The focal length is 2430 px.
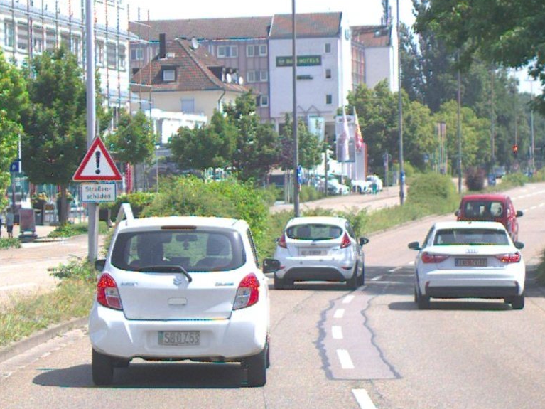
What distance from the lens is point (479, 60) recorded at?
60.1 m

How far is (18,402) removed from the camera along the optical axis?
19586 mm

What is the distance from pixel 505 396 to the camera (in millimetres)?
20699

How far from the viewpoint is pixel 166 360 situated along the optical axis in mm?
21402

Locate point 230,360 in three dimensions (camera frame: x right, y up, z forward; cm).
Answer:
(-37, -136, 2129)

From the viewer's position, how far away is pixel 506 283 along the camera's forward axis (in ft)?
126

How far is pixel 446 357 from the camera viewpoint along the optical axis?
25928 millimetres

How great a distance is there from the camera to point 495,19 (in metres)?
50.7

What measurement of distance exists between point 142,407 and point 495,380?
172 inches

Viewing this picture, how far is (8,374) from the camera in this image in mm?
22758

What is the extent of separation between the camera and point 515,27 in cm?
5060

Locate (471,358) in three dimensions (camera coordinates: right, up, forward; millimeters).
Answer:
(2096, -1608, 25826)

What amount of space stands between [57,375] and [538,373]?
15.1 feet

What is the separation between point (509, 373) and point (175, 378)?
11.0ft

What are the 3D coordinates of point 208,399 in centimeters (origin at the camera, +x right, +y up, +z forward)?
(-53, -160, 2008)
